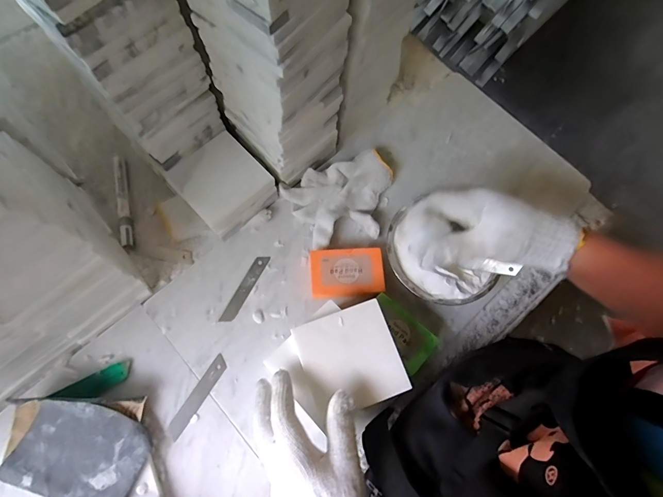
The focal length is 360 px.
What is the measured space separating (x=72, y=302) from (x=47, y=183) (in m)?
0.140

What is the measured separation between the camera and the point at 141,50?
336 mm

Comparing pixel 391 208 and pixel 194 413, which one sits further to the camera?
pixel 391 208

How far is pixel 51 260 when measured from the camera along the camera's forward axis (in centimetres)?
33.3

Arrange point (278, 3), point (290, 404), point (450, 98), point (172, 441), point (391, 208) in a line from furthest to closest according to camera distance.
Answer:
1. point (450, 98)
2. point (391, 208)
3. point (172, 441)
4. point (290, 404)
5. point (278, 3)

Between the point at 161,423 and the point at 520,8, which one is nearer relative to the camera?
the point at 161,423

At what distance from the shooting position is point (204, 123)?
0.468 metres

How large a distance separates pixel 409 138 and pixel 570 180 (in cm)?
26.8

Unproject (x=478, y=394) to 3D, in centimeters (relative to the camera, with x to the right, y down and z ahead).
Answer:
(13.0, 12.9, 32.0)

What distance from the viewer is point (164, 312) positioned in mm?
470

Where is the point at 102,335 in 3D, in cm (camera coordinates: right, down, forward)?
(-29.2, 11.2, 46.2)

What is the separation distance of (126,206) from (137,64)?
237 millimetres

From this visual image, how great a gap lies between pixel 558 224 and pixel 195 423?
444mm

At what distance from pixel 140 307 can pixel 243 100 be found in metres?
0.293

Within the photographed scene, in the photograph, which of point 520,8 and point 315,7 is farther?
point 520,8

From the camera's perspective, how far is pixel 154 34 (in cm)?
33.5

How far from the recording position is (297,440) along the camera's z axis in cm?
31.7

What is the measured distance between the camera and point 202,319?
46.8 centimetres

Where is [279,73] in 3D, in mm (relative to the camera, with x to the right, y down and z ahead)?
(-44, -148, 306)

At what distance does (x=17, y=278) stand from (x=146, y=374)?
18.6cm

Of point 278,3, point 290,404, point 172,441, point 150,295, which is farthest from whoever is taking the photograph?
point 150,295

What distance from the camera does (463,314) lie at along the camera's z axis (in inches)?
19.41

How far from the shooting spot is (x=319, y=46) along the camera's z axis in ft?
1.102
